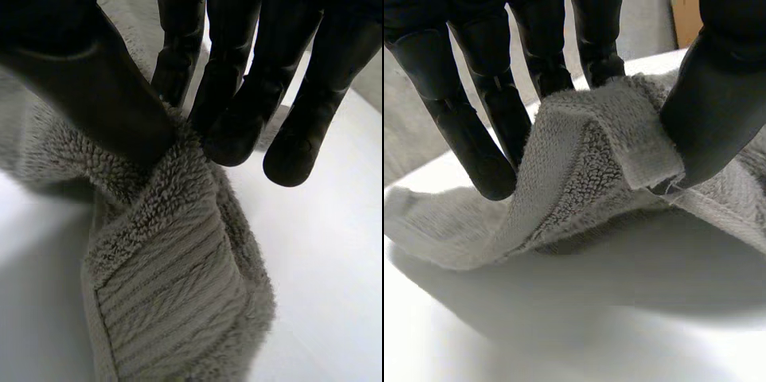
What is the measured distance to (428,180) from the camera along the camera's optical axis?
524 millimetres

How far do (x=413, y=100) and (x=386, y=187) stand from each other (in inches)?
6.70

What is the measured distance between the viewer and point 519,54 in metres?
0.759

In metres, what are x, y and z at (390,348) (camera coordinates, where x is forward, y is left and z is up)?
(0.223, 0.130, -0.112)

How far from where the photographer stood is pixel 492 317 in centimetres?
22.3

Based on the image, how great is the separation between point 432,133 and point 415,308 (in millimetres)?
460

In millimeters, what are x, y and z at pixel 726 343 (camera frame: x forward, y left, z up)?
(162, -81, -81)

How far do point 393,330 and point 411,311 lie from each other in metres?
0.017

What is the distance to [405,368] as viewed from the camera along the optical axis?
20.4 centimetres

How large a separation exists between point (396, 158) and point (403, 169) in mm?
22

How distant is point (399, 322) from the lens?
24.2 centimetres

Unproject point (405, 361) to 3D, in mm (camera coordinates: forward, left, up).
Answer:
(209, 113, -114)

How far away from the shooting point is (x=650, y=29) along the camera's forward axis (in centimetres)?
118.7

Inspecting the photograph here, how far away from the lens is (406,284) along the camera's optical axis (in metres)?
0.282

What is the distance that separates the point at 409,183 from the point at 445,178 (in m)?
0.092

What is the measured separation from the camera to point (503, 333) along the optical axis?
208mm

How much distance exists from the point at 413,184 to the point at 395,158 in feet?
0.312

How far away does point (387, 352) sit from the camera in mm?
220
